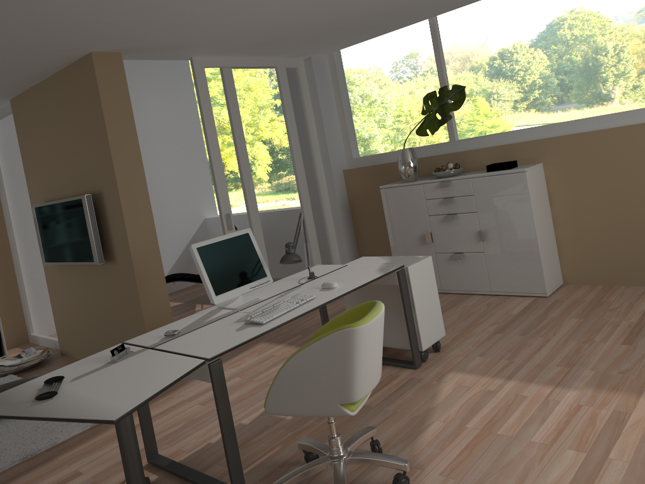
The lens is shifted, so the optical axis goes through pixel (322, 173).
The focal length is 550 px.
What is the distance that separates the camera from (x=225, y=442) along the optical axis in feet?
8.29

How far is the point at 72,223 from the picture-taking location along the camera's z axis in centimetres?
472

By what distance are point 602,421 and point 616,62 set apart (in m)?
2.94

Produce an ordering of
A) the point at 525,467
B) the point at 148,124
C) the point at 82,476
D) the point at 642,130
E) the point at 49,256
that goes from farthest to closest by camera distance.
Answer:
the point at 148,124 > the point at 49,256 > the point at 642,130 > the point at 82,476 > the point at 525,467

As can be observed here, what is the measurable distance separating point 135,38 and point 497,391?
11.3 feet

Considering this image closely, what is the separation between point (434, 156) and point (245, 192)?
192cm

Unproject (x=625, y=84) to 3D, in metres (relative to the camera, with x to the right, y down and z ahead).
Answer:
(2.43, -0.71, 4.44)

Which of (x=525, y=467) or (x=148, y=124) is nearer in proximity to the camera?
(x=525, y=467)

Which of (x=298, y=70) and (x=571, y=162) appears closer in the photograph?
(x=571, y=162)

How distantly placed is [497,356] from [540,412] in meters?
0.79

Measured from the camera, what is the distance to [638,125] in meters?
4.32

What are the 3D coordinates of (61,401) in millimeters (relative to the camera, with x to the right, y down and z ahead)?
(-1086, 950, 2307)

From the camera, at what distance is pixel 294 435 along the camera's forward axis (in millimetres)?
3087

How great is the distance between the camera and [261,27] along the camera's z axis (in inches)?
178

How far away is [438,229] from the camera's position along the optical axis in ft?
17.2

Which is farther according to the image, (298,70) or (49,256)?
(298,70)

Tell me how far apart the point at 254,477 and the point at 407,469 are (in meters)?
0.81

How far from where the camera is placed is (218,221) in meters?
8.14

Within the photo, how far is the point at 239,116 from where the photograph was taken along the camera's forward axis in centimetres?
549

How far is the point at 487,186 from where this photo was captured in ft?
15.9

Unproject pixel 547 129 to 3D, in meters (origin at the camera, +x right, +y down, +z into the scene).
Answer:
(1.98, -0.39, 4.88)

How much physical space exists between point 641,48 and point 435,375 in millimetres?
2985

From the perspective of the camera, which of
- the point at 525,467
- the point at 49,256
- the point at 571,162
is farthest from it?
the point at 49,256
